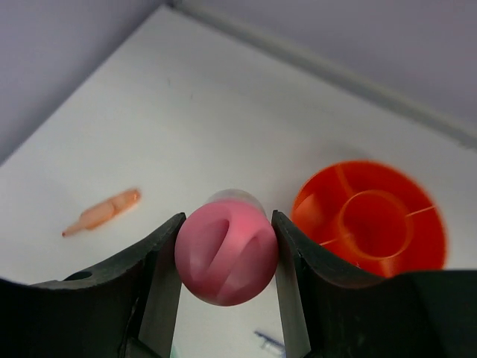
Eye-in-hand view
(1) Give the true size of the orange-capped highlighter along its longest axis. A rough figure will do.
Solution: 5 inches.
(2) Checking: how far is the orange-capped highlighter from my camera right now?
a. 23 inches
b. 7 inches
c. 16 inches
d. 11 inches
Solution: c
(3) I'd like to know the width of the orange-capped highlighter. A rough figure will do.
Solution: 1 inch.
